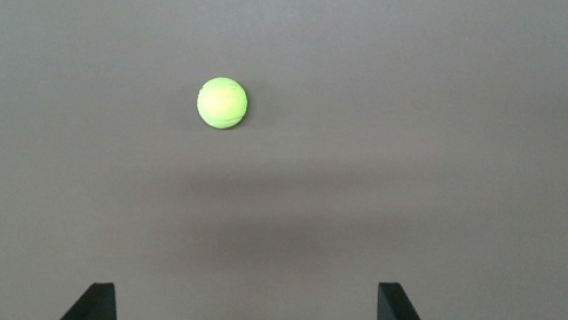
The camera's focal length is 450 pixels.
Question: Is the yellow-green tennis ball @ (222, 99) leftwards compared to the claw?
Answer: yes

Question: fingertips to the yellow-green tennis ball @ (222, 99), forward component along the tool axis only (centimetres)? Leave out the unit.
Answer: 41.5

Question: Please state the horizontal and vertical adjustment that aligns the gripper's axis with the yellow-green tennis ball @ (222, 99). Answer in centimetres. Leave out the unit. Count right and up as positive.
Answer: -5.9, 5.5

